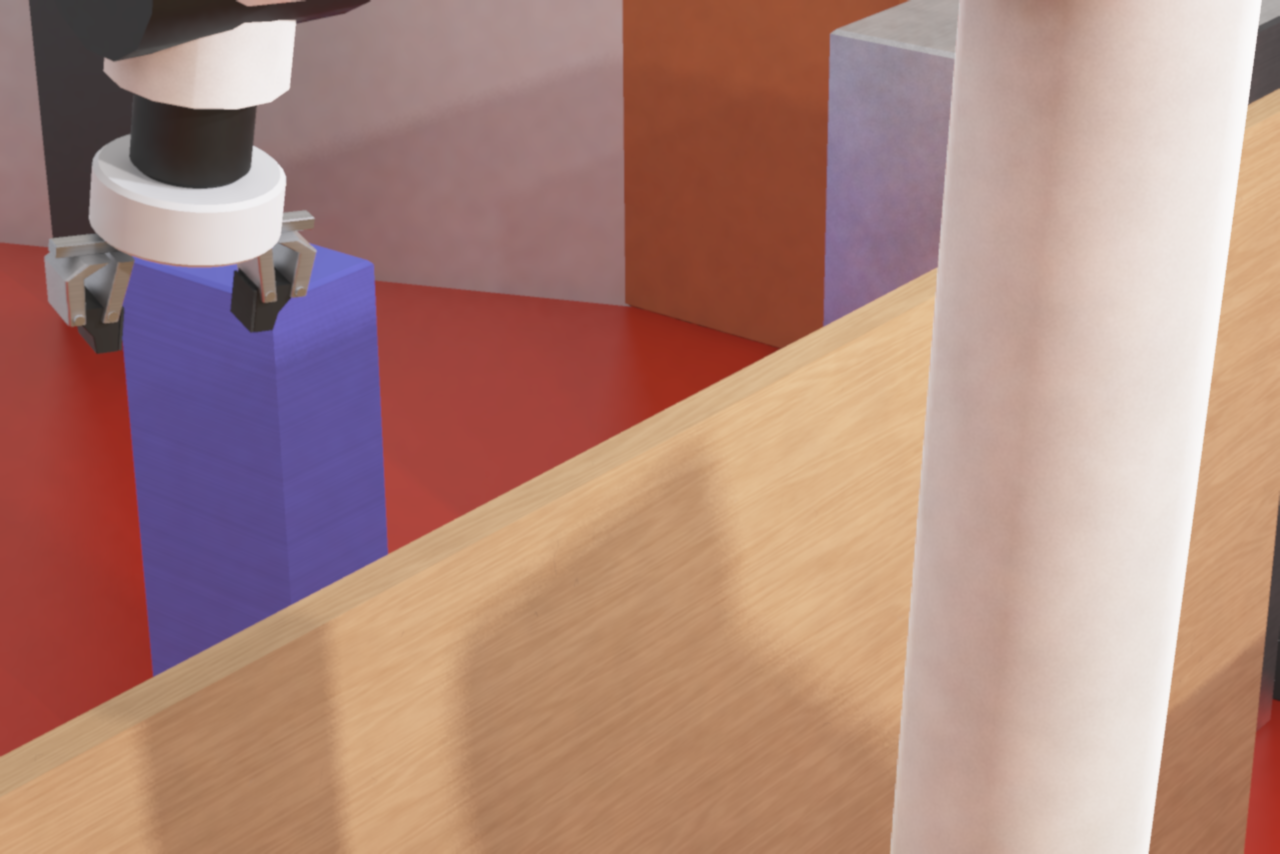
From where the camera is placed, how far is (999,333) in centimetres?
73.5

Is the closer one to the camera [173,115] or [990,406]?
[990,406]

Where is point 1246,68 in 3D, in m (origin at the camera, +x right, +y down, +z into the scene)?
(0.159, -0.094, 0.717)

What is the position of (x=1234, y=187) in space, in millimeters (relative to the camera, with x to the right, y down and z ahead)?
(160, -65, 736)

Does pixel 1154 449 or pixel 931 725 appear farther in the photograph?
pixel 931 725

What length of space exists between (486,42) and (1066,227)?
3.206 meters

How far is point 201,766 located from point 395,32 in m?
3.013

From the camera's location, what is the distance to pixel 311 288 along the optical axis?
7.880ft

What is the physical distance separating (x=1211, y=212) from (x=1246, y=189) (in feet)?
2.805

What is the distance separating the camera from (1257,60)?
7.988ft

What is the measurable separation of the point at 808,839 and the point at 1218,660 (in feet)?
1.497

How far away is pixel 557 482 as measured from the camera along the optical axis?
1114 mm

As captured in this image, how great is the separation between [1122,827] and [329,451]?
172.4 centimetres

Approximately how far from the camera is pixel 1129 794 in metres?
0.802

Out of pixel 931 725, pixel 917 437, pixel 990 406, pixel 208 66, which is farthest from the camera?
pixel 917 437

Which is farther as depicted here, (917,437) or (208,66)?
(917,437)

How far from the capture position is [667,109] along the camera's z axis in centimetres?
379.5

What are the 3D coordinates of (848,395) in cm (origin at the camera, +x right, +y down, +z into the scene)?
(9.6, -1.5, 126.0)

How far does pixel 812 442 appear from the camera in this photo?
1245mm

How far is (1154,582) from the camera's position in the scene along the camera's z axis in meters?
0.769

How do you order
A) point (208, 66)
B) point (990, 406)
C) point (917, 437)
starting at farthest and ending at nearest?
point (917, 437) → point (208, 66) → point (990, 406)

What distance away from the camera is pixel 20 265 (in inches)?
162.83

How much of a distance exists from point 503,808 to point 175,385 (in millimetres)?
1425
